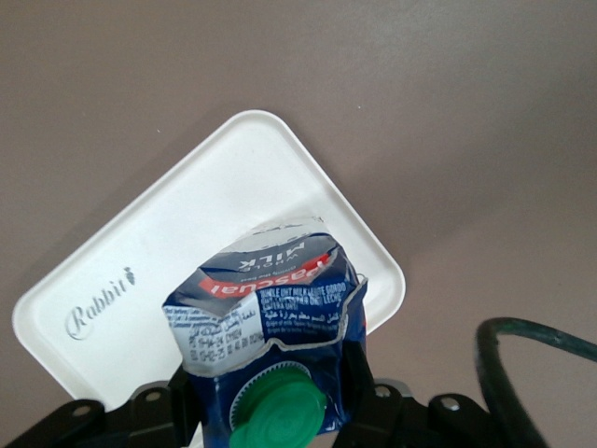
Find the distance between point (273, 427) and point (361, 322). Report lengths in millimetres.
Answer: About 57 mm
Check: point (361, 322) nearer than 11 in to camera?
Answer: Yes
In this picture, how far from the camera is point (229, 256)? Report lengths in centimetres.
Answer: About 18.0 cm
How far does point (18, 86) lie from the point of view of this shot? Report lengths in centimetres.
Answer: About 30.5 cm
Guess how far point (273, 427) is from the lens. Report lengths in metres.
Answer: About 0.117 m
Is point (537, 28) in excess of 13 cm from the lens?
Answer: Yes
